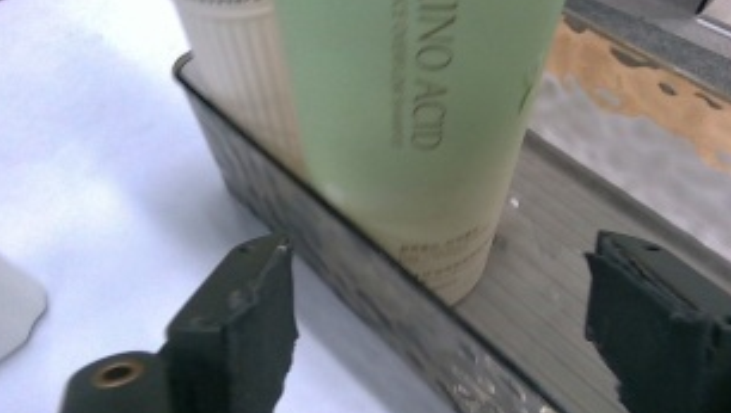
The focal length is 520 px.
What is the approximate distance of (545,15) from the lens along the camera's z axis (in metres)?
0.120

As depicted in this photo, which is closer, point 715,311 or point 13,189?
point 715,311

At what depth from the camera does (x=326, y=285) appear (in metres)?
0.243

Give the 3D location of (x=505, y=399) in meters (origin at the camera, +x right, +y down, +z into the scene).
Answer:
(0.043, 0.059, 0.153)

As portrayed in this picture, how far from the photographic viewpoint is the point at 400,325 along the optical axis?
19.1 centimetres

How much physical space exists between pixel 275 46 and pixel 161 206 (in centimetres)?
13.2

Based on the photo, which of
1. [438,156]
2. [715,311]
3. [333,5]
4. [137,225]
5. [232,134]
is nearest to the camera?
[715,311]

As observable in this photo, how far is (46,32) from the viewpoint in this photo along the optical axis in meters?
0.371

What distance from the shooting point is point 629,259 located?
86 millimetres

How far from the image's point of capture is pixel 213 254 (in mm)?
257

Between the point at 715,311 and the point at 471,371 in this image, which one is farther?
the point at 471,371

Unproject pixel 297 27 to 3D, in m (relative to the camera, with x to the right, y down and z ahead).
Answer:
(-0.016, -0.043, 0.129)

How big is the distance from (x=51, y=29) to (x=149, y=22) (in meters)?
0.065

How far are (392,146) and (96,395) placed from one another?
9.5cm

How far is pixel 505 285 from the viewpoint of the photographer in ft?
0.781

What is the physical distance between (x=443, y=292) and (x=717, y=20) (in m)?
1.584

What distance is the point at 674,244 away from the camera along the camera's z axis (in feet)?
0.806

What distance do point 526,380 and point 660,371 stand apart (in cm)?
6.5

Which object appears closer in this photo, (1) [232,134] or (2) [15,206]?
(1) [232,134]

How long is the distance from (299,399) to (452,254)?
0.293 ft

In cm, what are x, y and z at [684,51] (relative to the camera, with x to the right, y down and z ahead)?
(83.2, -40.5, 132.2)

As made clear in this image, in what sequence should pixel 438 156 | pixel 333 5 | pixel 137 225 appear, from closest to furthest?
pixel 333 5, pixel 438 156, pixel 137 225

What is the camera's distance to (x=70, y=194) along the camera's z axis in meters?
0.285
